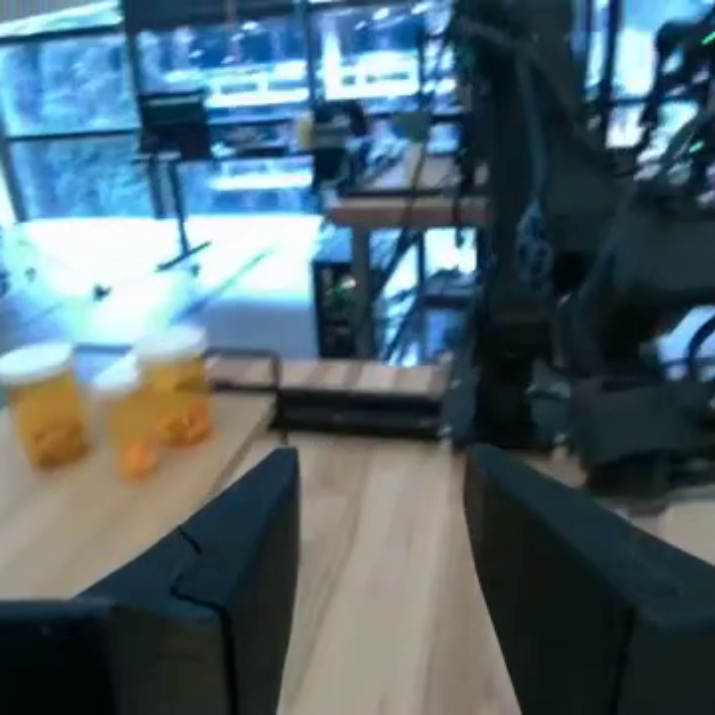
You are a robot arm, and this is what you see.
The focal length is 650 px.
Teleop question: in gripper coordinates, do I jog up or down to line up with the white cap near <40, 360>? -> down
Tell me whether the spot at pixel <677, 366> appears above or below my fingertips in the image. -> above
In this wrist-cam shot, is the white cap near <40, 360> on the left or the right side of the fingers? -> left
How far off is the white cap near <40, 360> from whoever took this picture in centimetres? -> 37.9 cm
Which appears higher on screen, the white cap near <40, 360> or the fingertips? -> the white cap near <40, 360>
